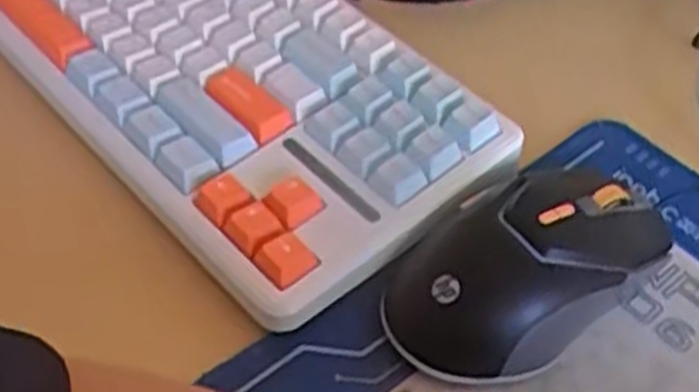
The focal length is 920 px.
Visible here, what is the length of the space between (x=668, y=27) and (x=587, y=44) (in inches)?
1.90

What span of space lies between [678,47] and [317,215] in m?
0.24

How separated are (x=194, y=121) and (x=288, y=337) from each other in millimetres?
101

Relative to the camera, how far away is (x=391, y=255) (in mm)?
353

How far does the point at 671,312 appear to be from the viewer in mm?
361

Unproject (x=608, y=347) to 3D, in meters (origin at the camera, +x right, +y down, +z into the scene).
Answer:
(0.097, 0.057, 0.344)

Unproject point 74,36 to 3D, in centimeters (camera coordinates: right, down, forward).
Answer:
(-11.9, -6.9, 39.4)

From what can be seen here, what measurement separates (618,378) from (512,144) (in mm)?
104

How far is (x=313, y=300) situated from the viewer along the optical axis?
1.102ft

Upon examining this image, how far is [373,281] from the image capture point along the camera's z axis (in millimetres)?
352

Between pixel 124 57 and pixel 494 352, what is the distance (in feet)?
0.69

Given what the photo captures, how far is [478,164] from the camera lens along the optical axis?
1.224ft

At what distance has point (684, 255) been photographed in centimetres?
37.7

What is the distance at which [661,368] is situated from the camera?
1.117 feet

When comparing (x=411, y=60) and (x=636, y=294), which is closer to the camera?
(x=636, y=294)

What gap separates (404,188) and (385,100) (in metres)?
0.05

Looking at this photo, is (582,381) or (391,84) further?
(391,84)

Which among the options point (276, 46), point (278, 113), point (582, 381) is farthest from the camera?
point (276, 46)

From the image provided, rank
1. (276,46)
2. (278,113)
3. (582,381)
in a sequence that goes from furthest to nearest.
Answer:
(276,46)
(278,113)
(582,381)

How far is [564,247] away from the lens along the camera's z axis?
13.15 inches

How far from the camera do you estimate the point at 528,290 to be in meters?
0.33

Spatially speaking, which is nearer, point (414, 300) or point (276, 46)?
point (414, 300)

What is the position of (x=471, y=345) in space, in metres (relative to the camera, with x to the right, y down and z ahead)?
(0.043, 0.053, 0.323)
